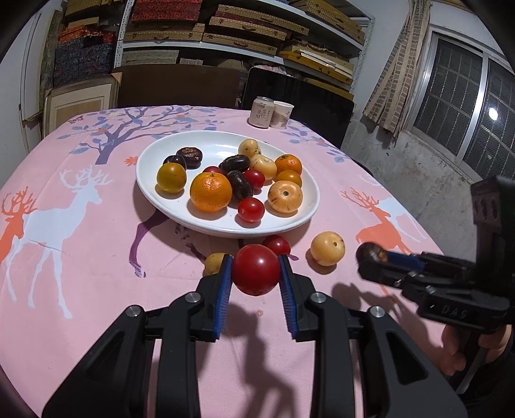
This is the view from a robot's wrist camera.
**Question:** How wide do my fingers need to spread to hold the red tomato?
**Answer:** 2.7 cm

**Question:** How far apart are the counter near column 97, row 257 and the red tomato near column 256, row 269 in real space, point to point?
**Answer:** 16.2 cm

